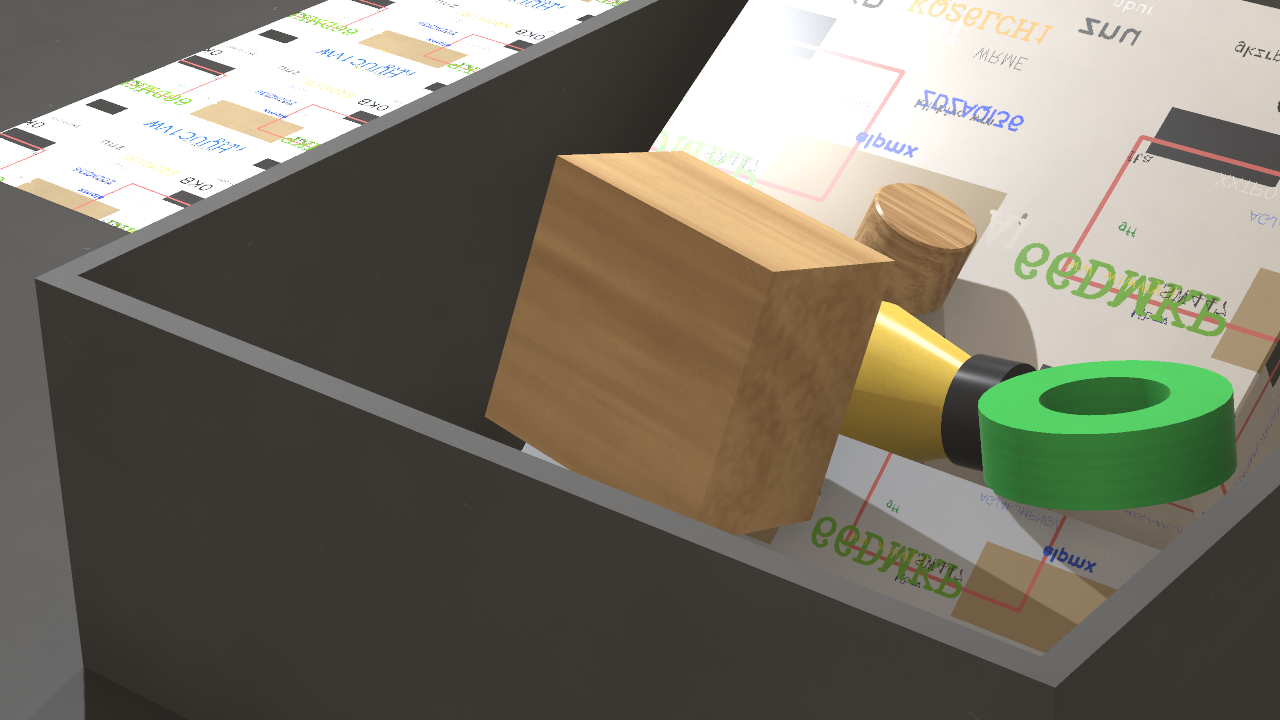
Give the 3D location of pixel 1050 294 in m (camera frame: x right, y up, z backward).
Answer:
(0.116, 0.018, -0.779)

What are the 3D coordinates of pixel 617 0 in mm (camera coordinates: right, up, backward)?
(-10, 158, -1212)

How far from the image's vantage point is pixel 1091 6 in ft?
2.726

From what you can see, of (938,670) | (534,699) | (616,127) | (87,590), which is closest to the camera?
(938,670)

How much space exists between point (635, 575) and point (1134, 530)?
0.690 ft

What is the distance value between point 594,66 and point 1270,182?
0.702 feet

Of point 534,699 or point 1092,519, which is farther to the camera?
point 1092,519

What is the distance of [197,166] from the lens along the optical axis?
106.0 centimetres

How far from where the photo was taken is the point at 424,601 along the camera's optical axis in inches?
25.93

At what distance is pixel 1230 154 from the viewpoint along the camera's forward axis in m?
0.784

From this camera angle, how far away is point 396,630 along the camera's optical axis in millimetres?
670

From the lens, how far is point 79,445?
0.724 metres

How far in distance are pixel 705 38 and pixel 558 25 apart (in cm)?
28.9

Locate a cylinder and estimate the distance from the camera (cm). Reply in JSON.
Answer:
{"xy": [918, 244], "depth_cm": 76.1}

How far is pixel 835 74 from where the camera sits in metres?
0.851

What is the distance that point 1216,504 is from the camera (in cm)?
60.5

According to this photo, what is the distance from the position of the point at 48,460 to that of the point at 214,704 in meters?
0.163

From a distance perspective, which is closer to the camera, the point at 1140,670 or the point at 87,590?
the point at 1140,670
